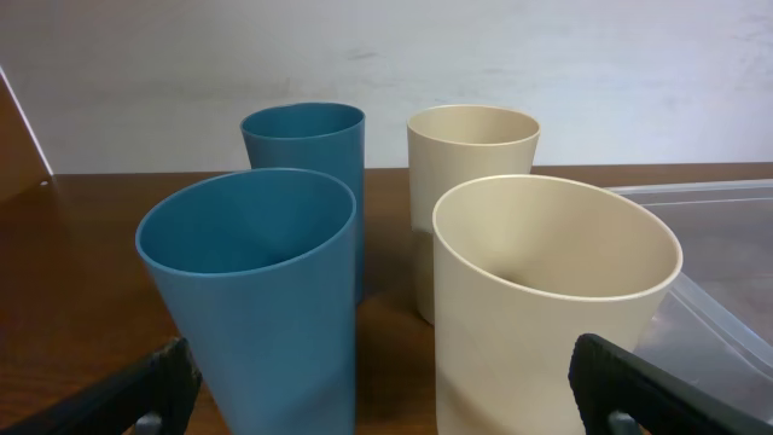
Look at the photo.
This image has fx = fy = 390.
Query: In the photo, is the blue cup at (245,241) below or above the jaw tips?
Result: In the photo, the blue cup at (245,241) is above the jaw tips.
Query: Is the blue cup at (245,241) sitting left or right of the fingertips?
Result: The answer is left.
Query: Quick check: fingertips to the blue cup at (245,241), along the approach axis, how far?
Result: Approximately 11.1 cm.
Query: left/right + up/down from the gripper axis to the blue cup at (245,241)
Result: You'd move 7.5 cm left and 3.1 cm down.
